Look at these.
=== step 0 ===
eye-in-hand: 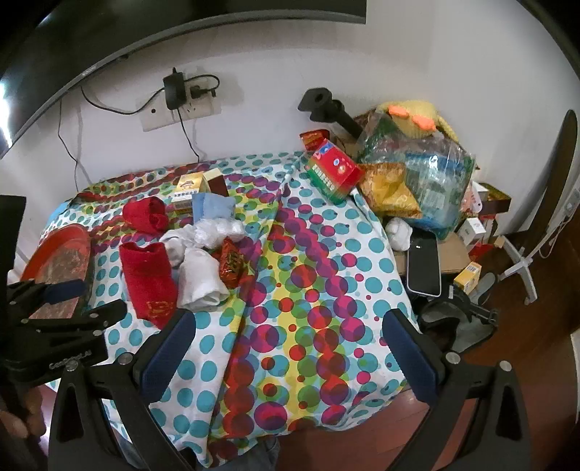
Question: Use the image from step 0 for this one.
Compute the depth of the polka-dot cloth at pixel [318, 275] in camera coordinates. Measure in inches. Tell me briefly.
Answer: 11.2 inches.

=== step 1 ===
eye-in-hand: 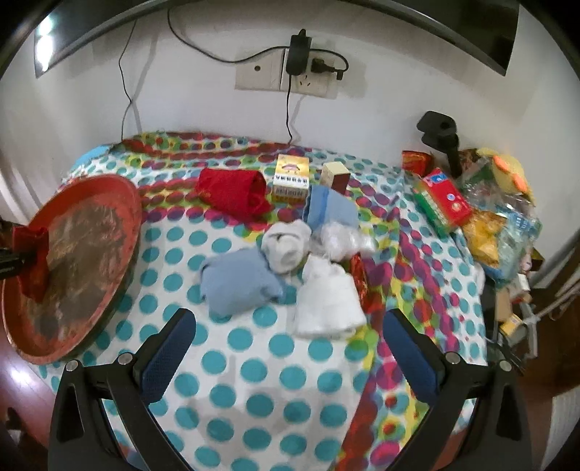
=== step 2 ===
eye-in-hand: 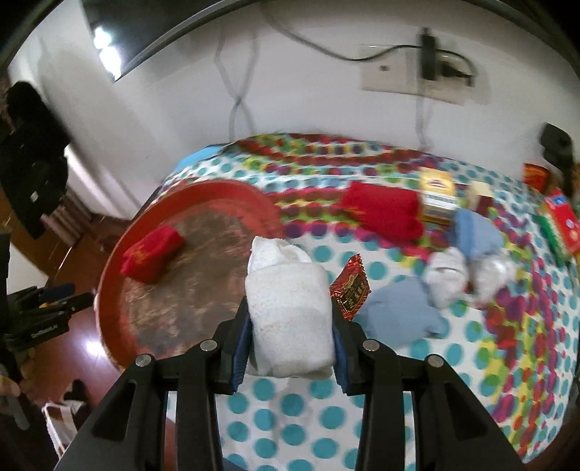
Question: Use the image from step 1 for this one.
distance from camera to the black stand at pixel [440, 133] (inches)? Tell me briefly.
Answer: Maybe 11.2 inches.

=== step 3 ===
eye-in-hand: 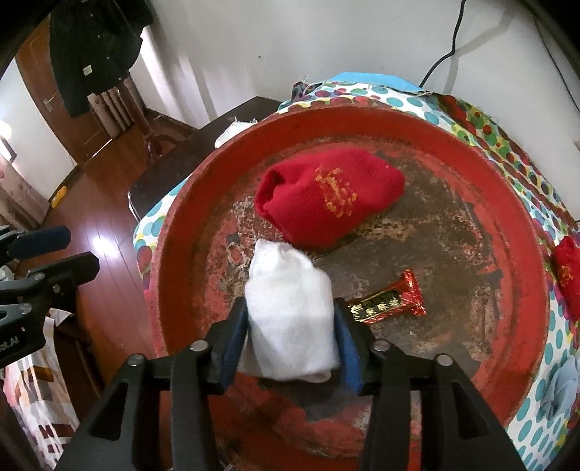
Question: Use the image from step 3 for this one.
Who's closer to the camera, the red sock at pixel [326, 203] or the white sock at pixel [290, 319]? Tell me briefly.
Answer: The white sock, I think.

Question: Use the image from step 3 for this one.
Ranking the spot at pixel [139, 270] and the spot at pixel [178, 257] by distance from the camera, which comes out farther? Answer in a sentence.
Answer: I'd go with the spot at pixel [139, 270].

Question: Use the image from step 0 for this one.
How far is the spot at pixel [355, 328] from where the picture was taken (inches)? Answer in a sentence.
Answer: It's roughly 9.4 inches from the lens.

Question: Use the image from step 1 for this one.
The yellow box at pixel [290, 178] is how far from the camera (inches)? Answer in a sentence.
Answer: It's about 12.0 inches away.

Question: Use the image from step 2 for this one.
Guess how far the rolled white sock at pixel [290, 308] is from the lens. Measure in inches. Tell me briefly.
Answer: Approximately 3.9 inches.

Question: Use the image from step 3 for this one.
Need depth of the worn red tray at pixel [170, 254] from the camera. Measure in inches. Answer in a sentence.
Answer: The depth is 5.5 inches.

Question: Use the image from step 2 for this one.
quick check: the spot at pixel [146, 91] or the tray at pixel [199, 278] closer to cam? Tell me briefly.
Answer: The tray at pixel [199, 278], by the look of it.

